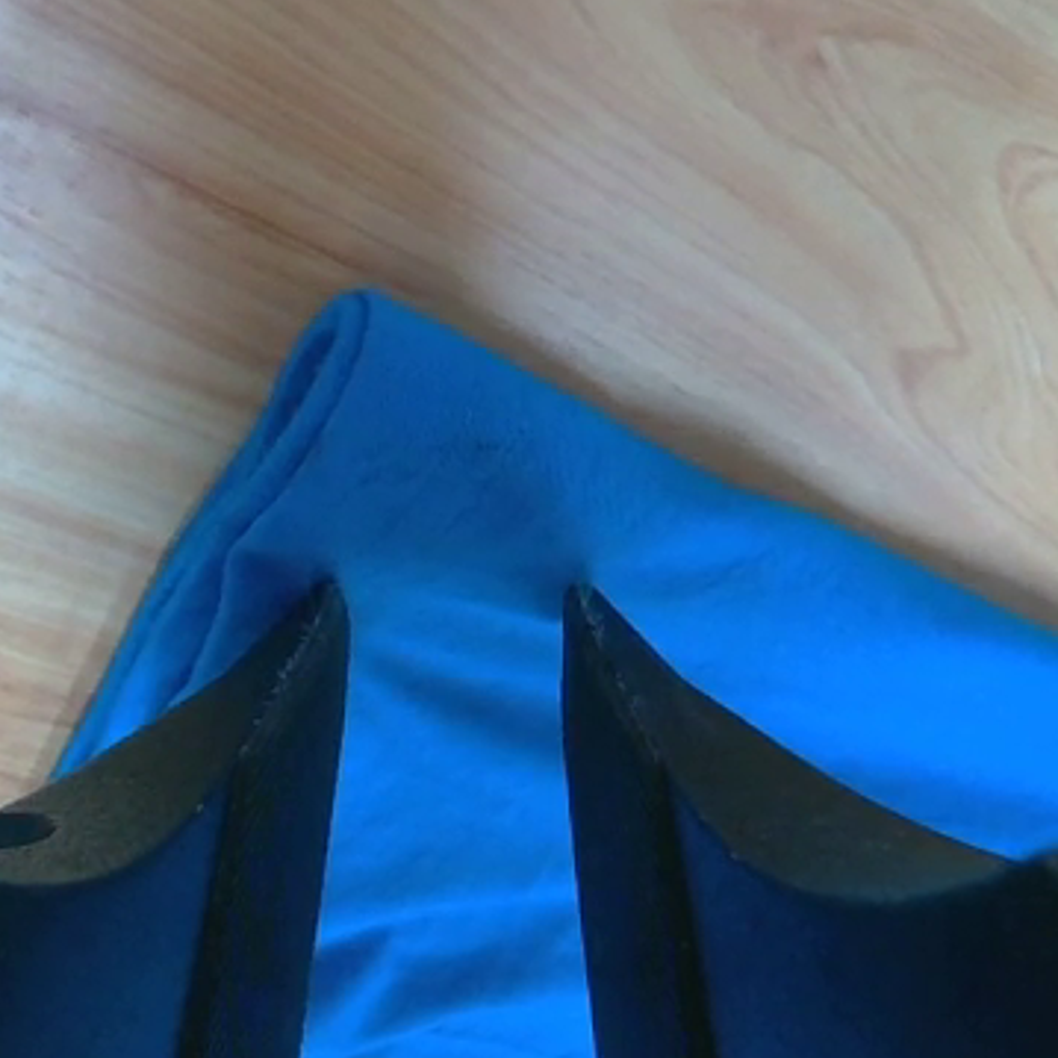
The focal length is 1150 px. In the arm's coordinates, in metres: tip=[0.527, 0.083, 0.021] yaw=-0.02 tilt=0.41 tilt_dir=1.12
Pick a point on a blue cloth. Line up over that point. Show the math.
Blue cloth: at (411, 470)
Going straight down, the gripper lands at: (446, 596)
Gap right in the image ≈ -0.005 m
Gap up in the image ≈ 0.020 m
Image right, in the arm's axes = (cos(yaw), sin(yaw)) = (cos(-0.02), sin(-0.02)) = (1.000, -0.020)
Image up, in the arm's axes = (-sin(yaw), cos(yaw)) = (0.020, 1.000)
Move = gap right × image right + gap up × image up = -0.005 × (1.000, -0.020) + 0.020 × (0.020, 1.000) = (-0.005, 0.020) m
Goal = tip + move = (0.527, 0.083) + (-0.005, 0.020) = (0.522, 0.103) m
Length of the move = √((-0.005)² + 0.020²) = 0.021 m
Lined up to begin with (within 0.02 m)? 0.021 ≥ 0.02, so no
